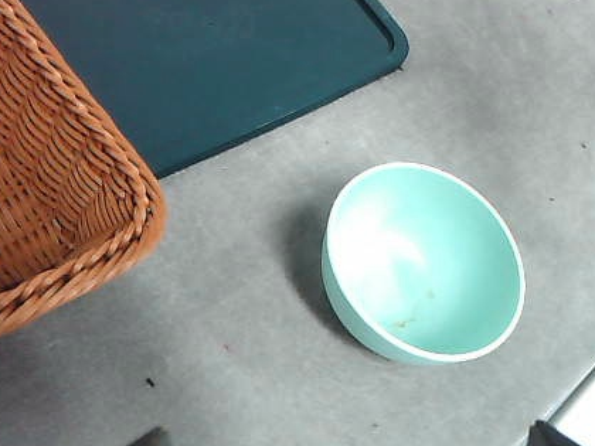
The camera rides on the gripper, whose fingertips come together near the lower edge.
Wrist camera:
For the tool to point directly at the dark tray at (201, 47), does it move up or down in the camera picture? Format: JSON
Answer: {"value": "up"}
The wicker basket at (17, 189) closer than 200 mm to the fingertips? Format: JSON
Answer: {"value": false}
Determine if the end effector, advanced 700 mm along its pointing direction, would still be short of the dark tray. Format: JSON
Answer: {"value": false}
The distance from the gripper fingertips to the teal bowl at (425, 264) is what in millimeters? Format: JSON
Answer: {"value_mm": 295}
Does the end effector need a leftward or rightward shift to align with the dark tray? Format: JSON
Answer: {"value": "left"}
